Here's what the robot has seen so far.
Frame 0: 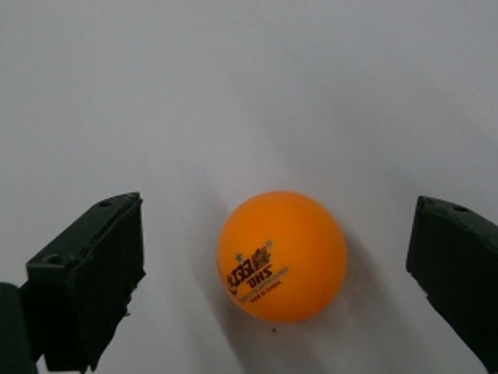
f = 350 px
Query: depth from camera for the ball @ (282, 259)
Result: 3.8in.
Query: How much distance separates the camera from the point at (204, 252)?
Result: 5.4in.
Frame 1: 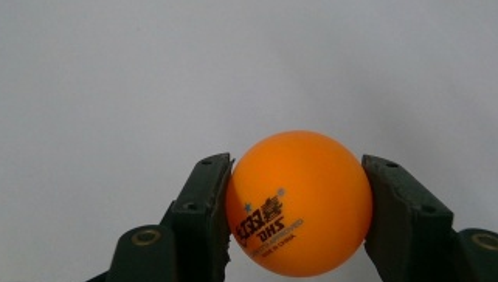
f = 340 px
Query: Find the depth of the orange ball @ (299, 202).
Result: 2.7in.
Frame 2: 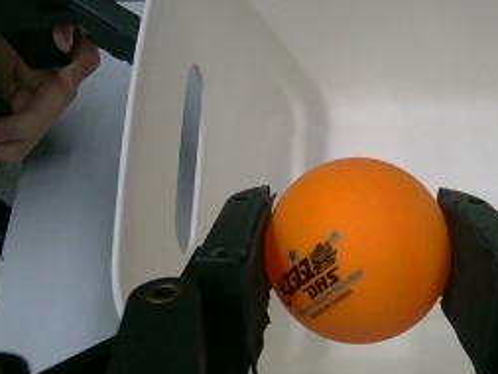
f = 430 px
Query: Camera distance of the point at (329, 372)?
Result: 9.4in.
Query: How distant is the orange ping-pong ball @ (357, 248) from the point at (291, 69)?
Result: 8.5in.
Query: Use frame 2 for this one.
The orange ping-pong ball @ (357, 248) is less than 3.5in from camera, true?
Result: Yes.
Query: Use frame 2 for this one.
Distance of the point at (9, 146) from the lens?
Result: 9.6in.
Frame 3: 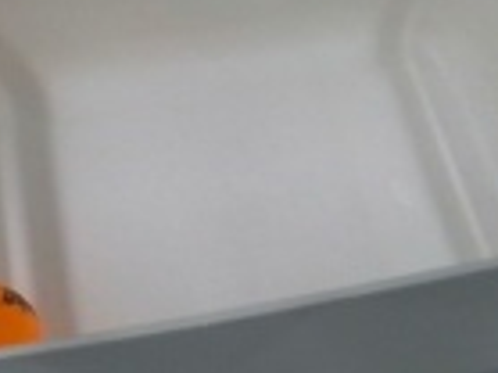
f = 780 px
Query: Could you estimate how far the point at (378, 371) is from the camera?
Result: 9.3in.
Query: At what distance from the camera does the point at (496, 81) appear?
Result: 13.4in.
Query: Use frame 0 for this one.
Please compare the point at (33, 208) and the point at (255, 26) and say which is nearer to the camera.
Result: The point at (33, 208).
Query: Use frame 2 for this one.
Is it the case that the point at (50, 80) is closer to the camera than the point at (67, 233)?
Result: Yes.
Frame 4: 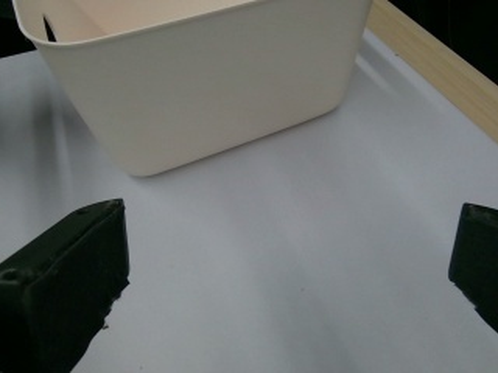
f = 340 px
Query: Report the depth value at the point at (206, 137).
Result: 11.7in.
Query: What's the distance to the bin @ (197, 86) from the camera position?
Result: 9.8in.
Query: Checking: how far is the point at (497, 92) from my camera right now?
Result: 16.4in.
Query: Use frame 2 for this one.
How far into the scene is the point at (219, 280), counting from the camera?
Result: 2.6in.
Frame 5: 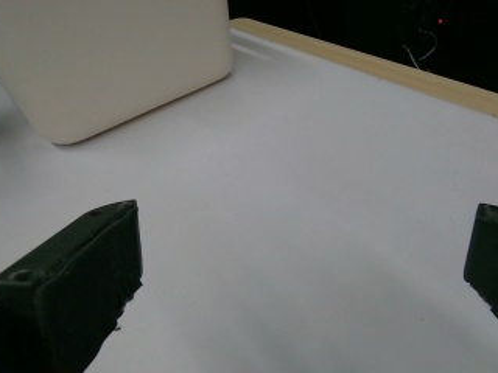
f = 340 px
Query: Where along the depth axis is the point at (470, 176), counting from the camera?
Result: 10.7in.
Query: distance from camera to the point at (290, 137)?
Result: 13.4in.
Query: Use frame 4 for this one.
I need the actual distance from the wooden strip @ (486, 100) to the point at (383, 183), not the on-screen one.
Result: 8.6in.
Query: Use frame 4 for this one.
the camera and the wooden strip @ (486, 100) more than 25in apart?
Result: No.
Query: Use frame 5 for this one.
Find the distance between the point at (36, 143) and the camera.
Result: 14.8in.
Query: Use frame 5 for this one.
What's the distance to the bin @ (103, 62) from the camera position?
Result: 13.1in.
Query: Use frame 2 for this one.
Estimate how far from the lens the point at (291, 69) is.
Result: 10.5in.
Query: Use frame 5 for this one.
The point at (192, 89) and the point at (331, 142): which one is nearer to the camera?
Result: The point at (331, 142).
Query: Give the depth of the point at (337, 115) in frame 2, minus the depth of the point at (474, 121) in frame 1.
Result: 4.6in.
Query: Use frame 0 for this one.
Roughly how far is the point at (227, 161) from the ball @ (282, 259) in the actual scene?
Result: 2.5in.
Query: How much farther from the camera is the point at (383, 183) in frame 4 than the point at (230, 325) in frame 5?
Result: 4.3in.
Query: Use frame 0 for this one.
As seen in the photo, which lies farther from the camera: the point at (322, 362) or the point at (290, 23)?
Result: The point at (290, 23).
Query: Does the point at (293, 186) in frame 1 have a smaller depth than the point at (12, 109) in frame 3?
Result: Yes.
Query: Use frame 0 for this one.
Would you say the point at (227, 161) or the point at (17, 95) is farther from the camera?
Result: The point at (17, 95).
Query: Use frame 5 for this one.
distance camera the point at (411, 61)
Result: 56.8in.
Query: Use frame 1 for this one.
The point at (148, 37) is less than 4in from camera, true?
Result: No.
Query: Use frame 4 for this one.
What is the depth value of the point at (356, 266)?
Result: 10.6in.
